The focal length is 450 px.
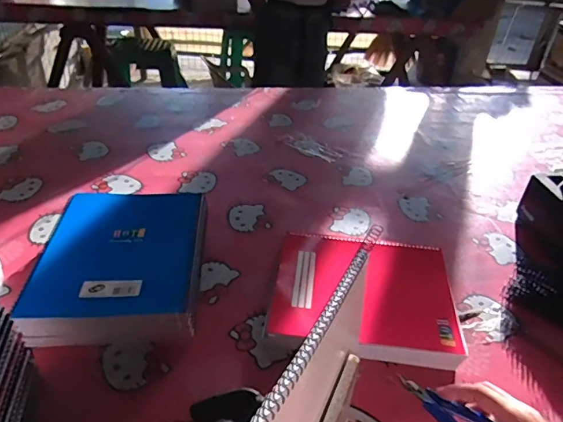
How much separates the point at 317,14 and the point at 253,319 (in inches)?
59.26

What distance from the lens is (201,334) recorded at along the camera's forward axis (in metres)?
0.585

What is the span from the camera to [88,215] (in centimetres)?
66.8

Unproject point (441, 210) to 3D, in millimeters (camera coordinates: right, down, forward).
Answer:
(301, -2, 830)

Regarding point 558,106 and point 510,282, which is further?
point 558,106

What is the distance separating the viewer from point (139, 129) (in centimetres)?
101.8

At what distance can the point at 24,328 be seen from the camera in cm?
55.9

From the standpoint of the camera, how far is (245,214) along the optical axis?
0.790m

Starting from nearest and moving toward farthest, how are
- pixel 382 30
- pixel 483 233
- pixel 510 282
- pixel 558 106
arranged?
pixel 510 282, pixel 483 233, pixel 558 106, pixel 382 30

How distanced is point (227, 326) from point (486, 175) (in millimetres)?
652

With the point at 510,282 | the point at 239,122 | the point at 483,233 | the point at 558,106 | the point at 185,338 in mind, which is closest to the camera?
the point at 185,338

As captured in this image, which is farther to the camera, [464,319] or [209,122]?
[209,122]

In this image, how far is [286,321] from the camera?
1.939ft

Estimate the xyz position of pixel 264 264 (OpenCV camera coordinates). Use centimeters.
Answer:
(-2.5, 8.2, 68.9)

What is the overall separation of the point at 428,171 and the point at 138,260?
62.1cm

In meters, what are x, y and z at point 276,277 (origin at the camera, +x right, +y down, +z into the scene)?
(-0.007, 0.099, 0.661)

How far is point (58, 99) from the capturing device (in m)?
1.130

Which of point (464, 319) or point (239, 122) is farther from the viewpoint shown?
point (239, 122)

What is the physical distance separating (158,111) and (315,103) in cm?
40.1

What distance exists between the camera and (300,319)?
586 millimetres

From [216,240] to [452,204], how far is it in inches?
17.84

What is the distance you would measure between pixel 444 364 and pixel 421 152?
559mm

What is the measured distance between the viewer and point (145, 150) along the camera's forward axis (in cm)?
95.3
